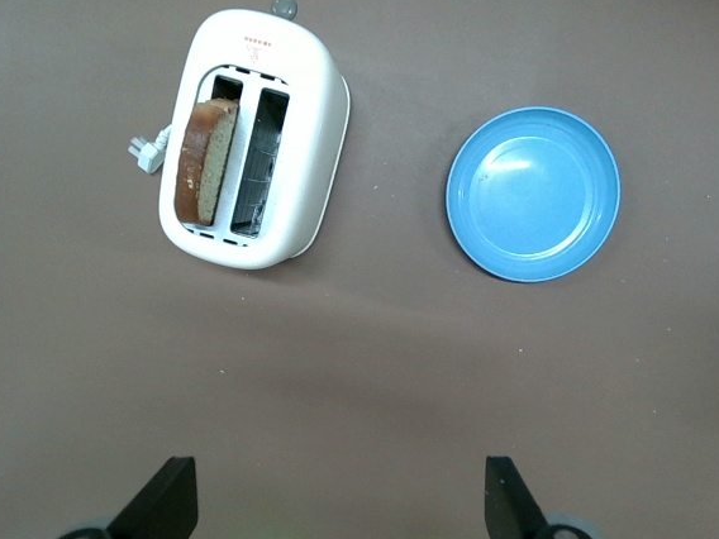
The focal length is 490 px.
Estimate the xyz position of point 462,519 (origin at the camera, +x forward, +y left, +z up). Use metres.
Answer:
(0.642, -0.138, -0.335)

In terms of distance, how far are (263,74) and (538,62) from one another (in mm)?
321

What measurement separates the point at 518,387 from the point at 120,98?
1.966 ft

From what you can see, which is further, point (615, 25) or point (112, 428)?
point (112, 428)

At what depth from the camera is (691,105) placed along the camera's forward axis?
0.551 m

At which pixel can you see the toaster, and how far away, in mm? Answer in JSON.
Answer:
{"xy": [308, 137], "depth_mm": 428}

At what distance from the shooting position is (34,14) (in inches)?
22.96

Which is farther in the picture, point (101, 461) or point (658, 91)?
point (101, 461)

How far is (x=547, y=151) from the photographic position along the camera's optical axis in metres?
0.560

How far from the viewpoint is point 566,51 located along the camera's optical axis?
0.552 meters

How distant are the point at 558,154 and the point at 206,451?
579 mm

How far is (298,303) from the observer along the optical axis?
2.011ft

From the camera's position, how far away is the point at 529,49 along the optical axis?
0.554m

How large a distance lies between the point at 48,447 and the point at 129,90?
48.2 cm

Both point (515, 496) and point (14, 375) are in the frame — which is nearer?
point (515, 496)

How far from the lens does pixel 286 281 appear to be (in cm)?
61.0

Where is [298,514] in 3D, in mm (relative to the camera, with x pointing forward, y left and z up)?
(656, 83, -332)

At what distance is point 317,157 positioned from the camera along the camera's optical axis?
1.459 ft
